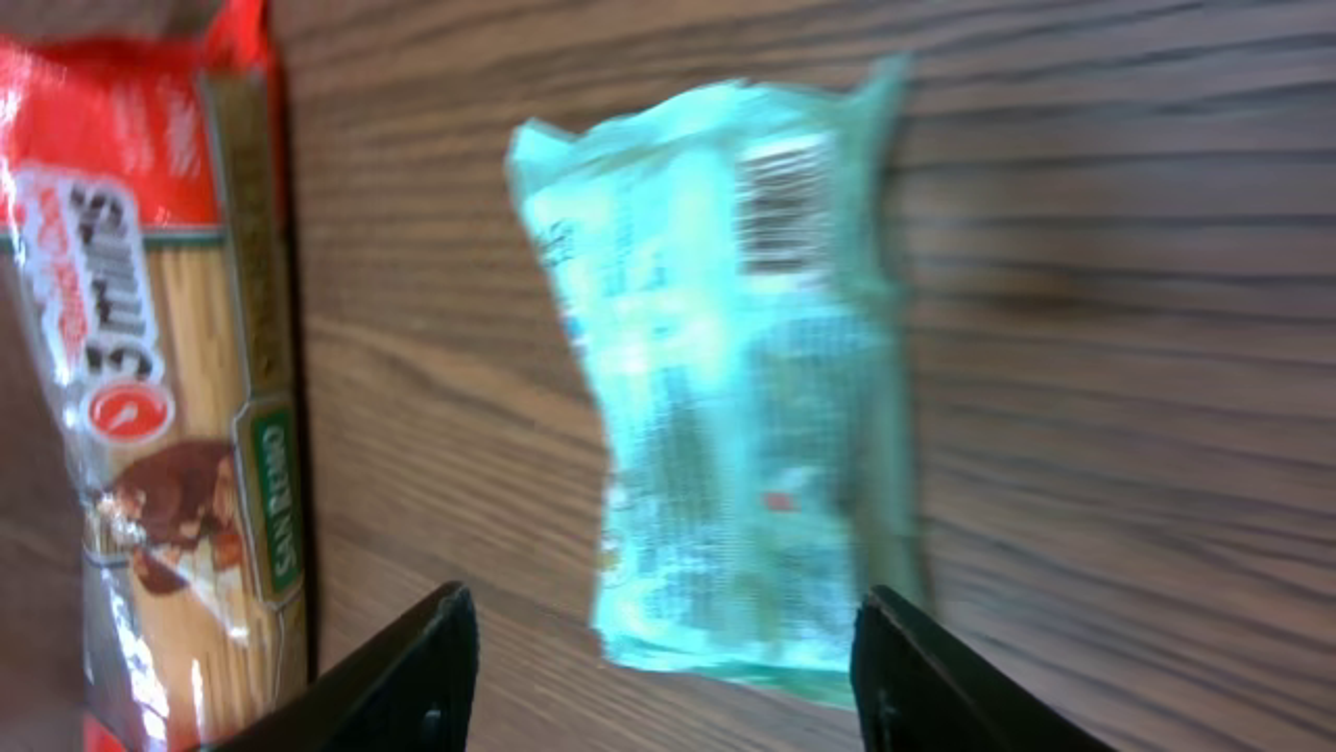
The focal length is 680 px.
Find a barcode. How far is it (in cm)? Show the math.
Pixel: (785, 168)
Edge pixels: (784, 141), (784, 274)
Apparent size = 274 - 141 = 133 px
Physical size ≈ 2.4 cm
Distance from the camera = focal length * physical size / apparent size = 680 * 2.4 / 133 = 12.3 cm
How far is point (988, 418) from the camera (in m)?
0.137
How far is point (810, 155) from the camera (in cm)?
12.2
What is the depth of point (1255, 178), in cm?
11.0
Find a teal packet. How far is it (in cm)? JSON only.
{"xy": [698, 209], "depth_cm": 12.7}
